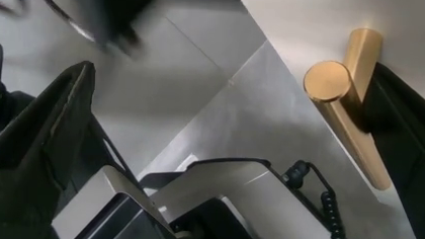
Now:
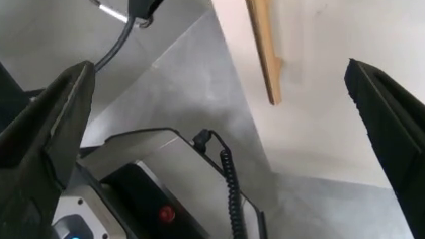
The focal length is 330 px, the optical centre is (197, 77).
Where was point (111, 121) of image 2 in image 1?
[196, 133]
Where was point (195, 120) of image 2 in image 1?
[287, 136]
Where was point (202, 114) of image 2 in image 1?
[296, 130]
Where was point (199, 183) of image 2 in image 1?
[295, 231]
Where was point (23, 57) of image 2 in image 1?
[102, 78]
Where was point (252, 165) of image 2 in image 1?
[360, 196]
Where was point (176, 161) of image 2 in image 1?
[266, 200]
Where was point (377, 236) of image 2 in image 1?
out of view
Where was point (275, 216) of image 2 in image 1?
out of view
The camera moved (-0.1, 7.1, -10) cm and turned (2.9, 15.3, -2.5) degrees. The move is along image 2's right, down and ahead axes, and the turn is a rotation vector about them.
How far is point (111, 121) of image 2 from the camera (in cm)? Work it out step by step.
Match in image 1: (196, 133)
Lens distortion: small
Without the rotation = (196, 133) rotated by (-2.9, -15.3, 2.5) degrees = (102, 151)
Parallax in y = 151 - 121 = 30 px
Pixels from centre = 151 - 77 = 74 px
Depth = (focal length * move down - pixels from centre * move ahead) / parallax = (330 * 7.1 - 74 * (-10)) / 30 = (2343 - (-740)) / 30 = 3083 / 30 = 102.8 cm
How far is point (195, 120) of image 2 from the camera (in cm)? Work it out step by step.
Match in image 1: (287, 136)
Lens distortion: small
Without the rotation = (287, 136) rotated by (-2.9, -15.3, 2.5) degrees = (194, 153)
Parallax in y = 153 - 120 = 33 px
Pixels from centre = 153 - 77 = 76 px
Depth = (focal length * move down - pixels from centre * move ahead) / parallax = (330 * 7.1 - 76 * (-10)) / 33 = (2343 - (-760)) / 33 = 3103 / 33 = 94.0 cm
